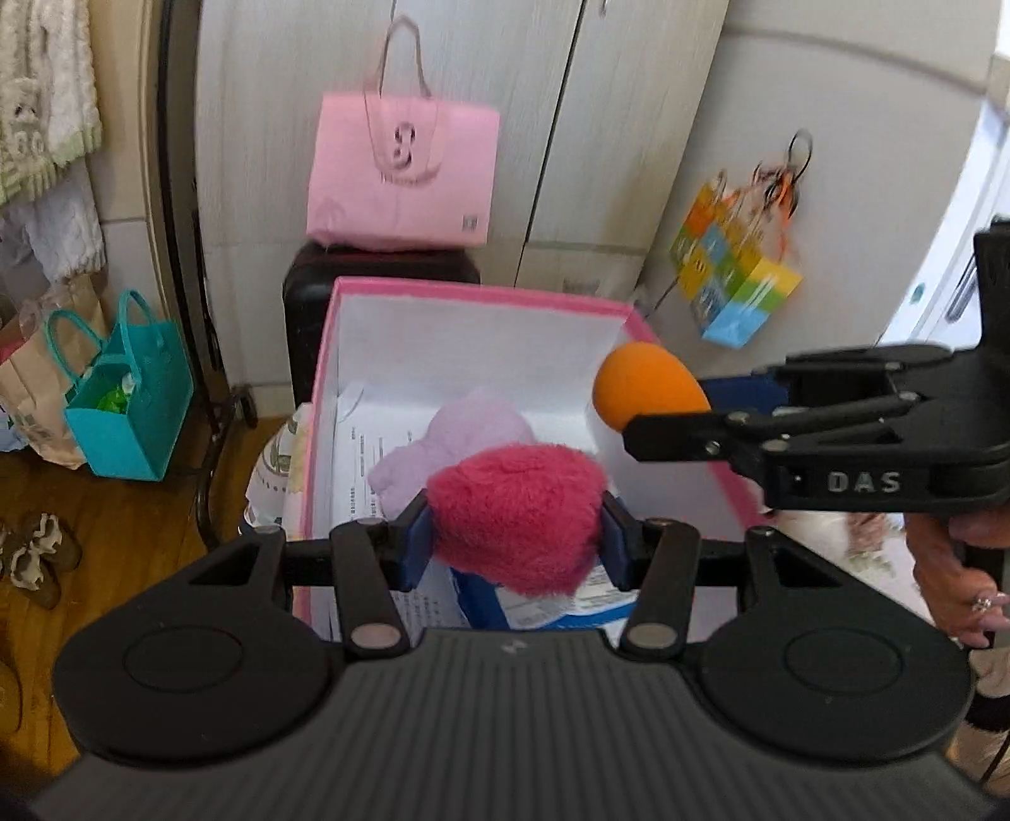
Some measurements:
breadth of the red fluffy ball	4.6 centimeters
